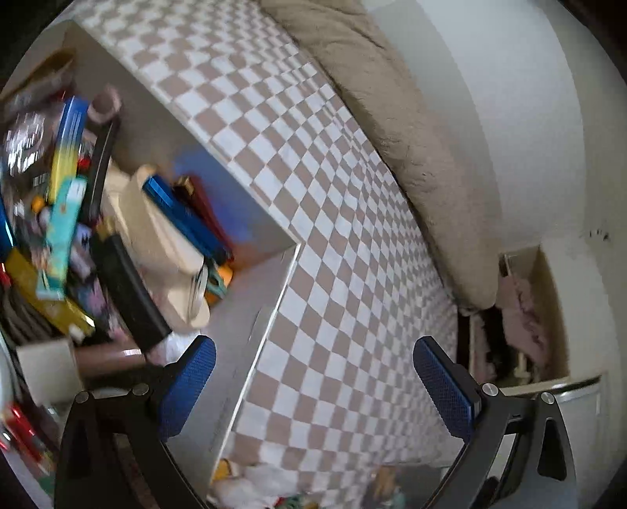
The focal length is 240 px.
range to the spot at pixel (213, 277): 0.17 metres
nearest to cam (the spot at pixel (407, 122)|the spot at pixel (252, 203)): the spot at pixel (252, 203)
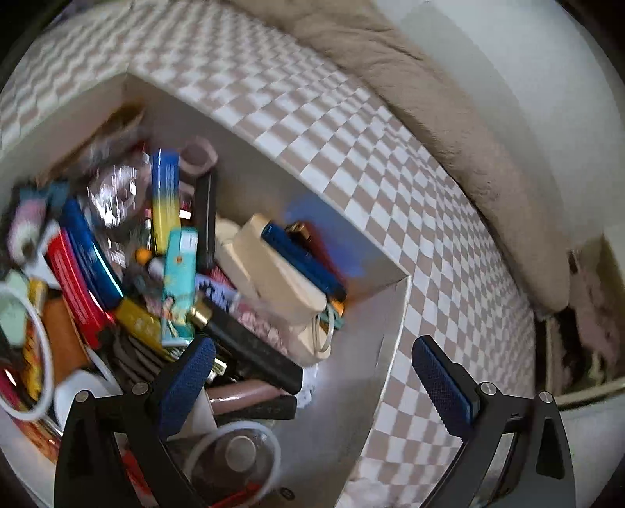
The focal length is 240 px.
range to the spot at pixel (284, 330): 0.16 metres
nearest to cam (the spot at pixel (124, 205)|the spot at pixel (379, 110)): the spot at pixel (124, 205)
